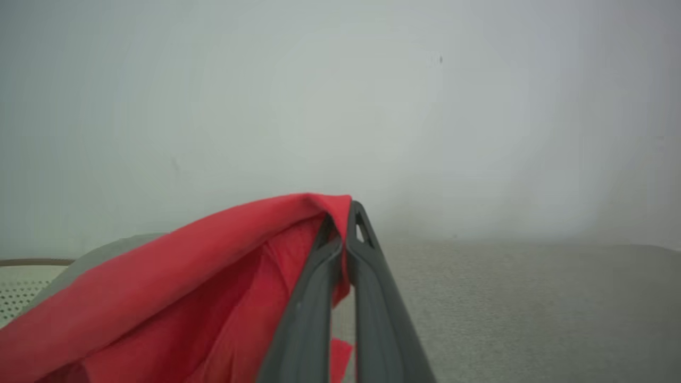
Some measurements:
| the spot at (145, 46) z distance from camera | 0.326 m |
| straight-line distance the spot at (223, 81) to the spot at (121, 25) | 0.134 m |
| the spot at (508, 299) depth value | 0.279 m |
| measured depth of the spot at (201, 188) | 0.419 m |
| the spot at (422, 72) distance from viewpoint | 0.400 m |
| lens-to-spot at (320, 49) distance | 0.365 m |
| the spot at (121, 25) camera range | 0.311 m |
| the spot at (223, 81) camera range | 0.360 m |
